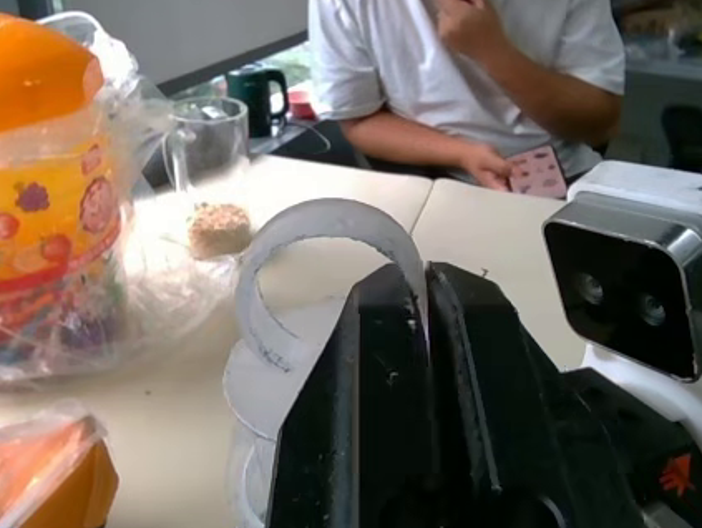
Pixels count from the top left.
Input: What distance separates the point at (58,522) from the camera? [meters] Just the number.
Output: 0.280
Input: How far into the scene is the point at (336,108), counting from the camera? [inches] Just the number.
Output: 41.5
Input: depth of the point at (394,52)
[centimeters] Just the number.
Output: 97.2
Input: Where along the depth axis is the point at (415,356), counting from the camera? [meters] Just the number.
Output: 0.072
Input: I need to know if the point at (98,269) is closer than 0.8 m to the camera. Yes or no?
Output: Yes
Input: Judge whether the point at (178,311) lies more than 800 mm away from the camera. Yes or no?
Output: No
